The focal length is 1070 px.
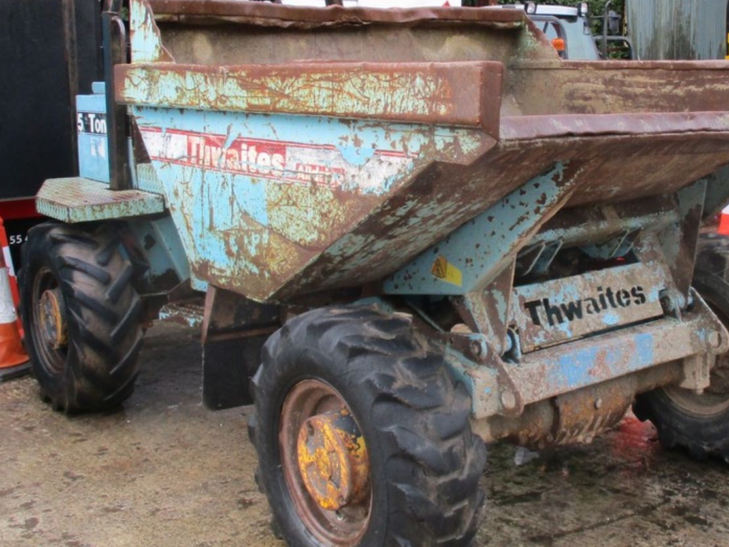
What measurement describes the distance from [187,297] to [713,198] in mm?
2217

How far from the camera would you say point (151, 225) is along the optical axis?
4603mm

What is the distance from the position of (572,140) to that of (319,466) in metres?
1.24

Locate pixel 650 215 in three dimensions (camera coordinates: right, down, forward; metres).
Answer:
(0.95, -0.19, 3.47)

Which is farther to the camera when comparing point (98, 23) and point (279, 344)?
point (98, 23)

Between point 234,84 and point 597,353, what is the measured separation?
4.42 feet

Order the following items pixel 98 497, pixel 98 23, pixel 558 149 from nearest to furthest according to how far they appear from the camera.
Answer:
pixel 558 149, pixel 98 497, pixel 98 23

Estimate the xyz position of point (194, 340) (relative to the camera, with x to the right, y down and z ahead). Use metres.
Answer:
(-0.92, 0.36, 5.94)

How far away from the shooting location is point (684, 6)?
16072mm

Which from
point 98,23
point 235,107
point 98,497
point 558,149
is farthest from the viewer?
point 98,23

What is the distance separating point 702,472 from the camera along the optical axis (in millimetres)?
3896

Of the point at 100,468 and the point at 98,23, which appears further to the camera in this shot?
the point at 98,23

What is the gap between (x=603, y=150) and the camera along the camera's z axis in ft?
8.38

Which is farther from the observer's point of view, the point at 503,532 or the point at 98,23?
the point at 98,23

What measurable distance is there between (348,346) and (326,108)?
0.64m

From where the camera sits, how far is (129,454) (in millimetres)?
4299

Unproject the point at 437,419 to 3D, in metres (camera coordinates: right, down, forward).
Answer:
(0.19, 0.38, 2.79)

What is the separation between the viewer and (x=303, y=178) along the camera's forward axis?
2.88m

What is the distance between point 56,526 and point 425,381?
1.56 meters

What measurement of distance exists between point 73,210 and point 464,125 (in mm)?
2456

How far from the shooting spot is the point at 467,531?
9.20 ft

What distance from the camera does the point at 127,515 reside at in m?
3.74

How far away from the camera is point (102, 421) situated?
467cm
